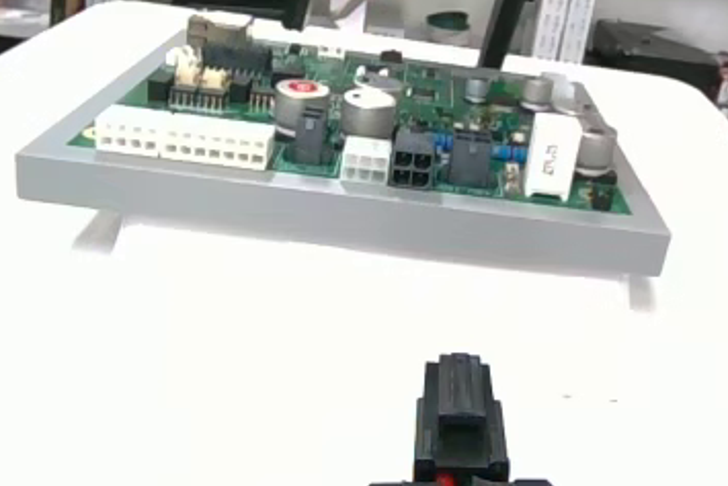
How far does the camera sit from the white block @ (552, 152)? approximately 25 centimetres
